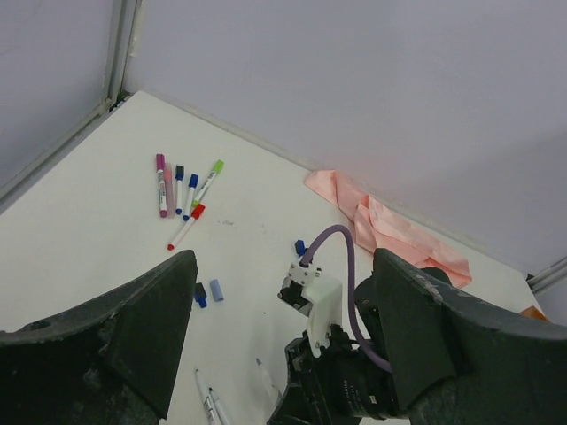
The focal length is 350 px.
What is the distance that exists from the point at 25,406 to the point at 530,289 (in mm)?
1207

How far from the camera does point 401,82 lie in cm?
67.3

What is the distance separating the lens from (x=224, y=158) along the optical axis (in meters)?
0.70

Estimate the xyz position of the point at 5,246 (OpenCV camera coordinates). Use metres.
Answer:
(-0.326, 0.040, 0.393)

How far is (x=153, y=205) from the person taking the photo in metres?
0.53

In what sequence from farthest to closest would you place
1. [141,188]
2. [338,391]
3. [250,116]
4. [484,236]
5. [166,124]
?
[484,236] → [250,116] → [166,124] → [141,188] → [338,391]

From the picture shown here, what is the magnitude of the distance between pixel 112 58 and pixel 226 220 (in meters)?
0.40

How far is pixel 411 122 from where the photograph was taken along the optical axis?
0.72 m

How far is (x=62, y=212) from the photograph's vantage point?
0.45 metres

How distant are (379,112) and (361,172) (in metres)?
0.15

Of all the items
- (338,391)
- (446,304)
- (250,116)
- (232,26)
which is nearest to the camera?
(446,304)

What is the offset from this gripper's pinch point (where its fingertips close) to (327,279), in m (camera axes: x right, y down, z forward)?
(0.039, 0.045, 0.180)

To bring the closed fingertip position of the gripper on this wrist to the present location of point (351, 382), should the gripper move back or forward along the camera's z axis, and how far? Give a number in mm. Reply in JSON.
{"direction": "forward", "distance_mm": 141}

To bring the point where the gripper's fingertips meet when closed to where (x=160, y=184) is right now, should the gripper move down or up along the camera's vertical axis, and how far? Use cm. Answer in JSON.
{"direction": "up", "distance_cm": 6.4}

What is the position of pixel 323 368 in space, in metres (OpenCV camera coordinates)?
(0.031, 0.139, 0.304)

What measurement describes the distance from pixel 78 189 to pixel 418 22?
24.36 inches

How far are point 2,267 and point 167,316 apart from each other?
1.259ft

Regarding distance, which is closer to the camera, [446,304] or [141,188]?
[446,304]

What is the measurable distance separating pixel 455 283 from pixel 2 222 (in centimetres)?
81.9

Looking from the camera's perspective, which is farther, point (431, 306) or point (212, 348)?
point (212, 348)

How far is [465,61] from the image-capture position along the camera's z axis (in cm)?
63.7

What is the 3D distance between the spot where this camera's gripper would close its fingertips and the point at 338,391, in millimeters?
205

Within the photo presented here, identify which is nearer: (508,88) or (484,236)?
(508,88)

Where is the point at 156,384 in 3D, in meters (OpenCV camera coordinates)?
(-0.039, 0.051, 0.102)

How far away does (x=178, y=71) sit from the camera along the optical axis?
27.41 inches

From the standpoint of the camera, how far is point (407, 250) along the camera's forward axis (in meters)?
0.72

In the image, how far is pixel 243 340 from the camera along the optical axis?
1.482 feet
